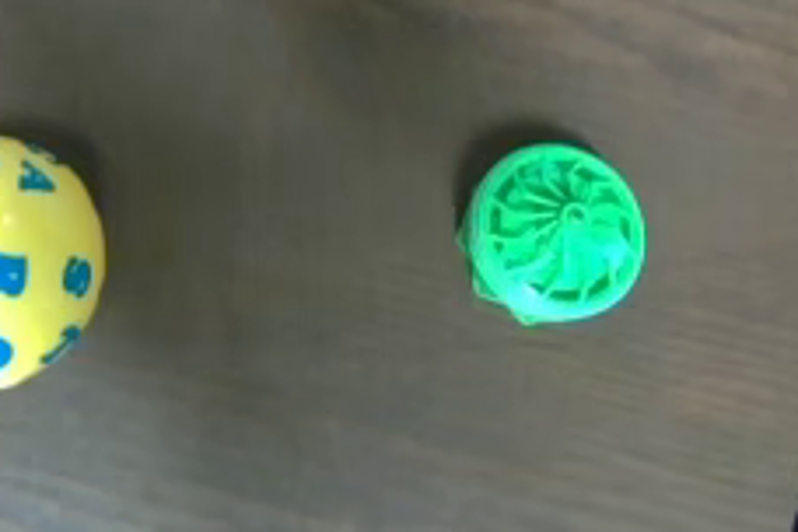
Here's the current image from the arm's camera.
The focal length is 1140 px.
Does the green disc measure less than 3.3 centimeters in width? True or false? false
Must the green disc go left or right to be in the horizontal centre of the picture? left
